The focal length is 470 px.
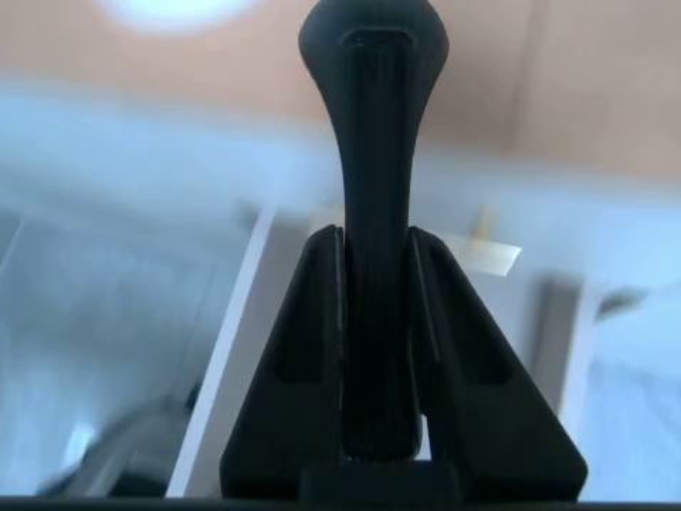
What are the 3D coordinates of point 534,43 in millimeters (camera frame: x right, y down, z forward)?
(83, -91, 196)

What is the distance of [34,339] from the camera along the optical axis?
1.071 meters

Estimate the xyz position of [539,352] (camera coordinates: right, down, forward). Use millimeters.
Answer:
(215, 105, 500)

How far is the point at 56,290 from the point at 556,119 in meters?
1.177

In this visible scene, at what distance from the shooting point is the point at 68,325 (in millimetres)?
1058

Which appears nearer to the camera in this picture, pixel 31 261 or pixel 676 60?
pixel 676 60

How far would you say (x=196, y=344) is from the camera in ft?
3.215

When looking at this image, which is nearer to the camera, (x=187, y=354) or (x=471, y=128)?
(x=471, y=128)

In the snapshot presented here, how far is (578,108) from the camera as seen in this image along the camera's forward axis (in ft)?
0.605

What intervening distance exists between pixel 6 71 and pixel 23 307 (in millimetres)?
1045

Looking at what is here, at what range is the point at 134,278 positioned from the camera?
3.356 ft

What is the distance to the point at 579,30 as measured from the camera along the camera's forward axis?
7.66 inches

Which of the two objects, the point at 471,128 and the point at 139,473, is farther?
the point at 139,473

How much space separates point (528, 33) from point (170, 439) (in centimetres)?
75.3

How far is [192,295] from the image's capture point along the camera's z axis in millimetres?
978

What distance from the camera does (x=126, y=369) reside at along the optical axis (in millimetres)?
1010

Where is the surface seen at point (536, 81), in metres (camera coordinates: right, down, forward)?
(0.081, -0.072, 0.191)

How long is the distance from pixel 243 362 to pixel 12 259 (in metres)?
0.952

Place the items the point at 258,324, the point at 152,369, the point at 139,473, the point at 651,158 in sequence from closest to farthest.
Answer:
the point at 651,158
the point at 258,324
the point at 139,473
the point at 152,369

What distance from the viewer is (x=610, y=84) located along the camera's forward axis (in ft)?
0.607

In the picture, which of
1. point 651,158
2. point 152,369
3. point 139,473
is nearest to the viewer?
point 651,158

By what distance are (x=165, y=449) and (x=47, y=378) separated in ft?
1.637

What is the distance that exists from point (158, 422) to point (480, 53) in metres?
0.744
